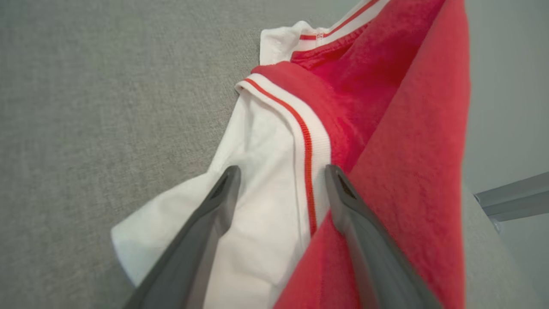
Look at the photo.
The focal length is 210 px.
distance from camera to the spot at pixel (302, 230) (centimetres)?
around 9.9 cm
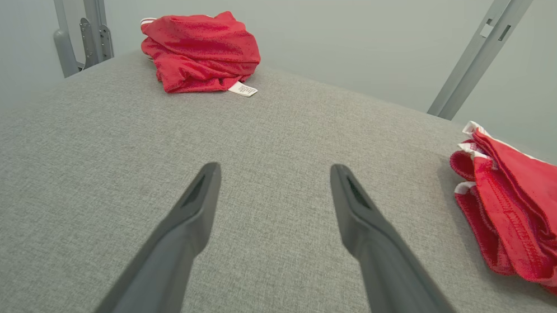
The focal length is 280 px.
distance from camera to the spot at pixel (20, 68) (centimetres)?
around 58.2 cm
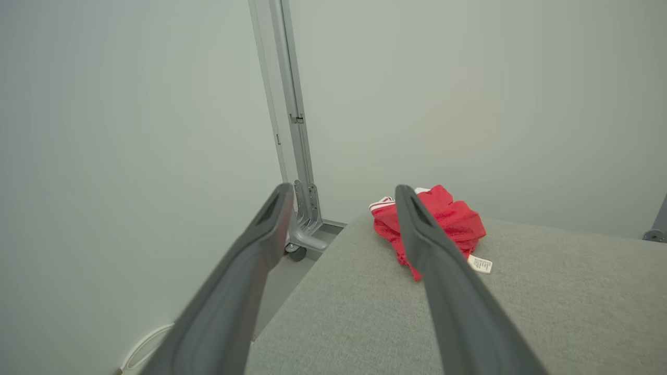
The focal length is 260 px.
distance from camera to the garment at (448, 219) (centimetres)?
around 34.5 cm
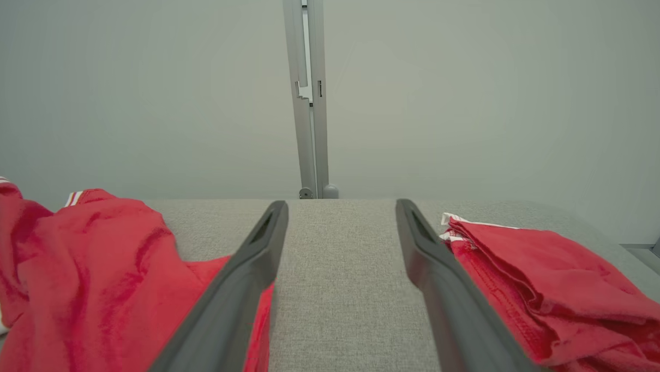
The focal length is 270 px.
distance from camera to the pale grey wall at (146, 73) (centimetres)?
around 60.3 cm
